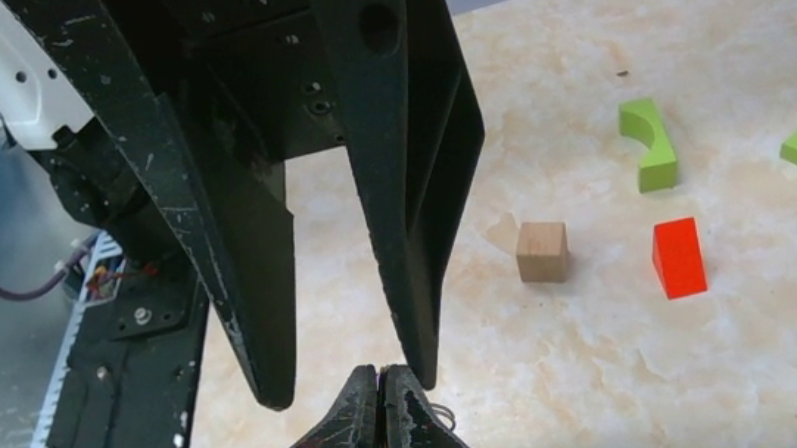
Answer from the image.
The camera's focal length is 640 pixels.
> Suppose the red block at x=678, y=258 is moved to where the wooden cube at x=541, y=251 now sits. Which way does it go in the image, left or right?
left
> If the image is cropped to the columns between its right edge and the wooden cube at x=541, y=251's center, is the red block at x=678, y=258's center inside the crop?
yes
